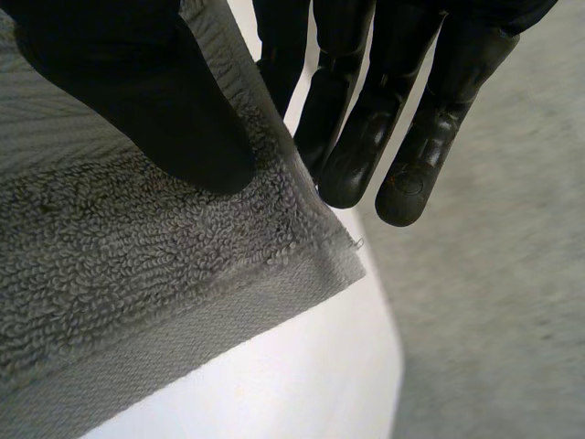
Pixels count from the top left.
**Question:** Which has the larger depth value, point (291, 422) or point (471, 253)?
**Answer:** point (471, 253)

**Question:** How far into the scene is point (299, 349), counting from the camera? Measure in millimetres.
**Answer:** 309 mm

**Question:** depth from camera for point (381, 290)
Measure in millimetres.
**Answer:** 588 mm

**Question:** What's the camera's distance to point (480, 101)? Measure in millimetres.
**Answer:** 485 mm

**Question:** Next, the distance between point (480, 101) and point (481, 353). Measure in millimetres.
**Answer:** 377 mm

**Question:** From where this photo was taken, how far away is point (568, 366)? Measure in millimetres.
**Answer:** 508 mm

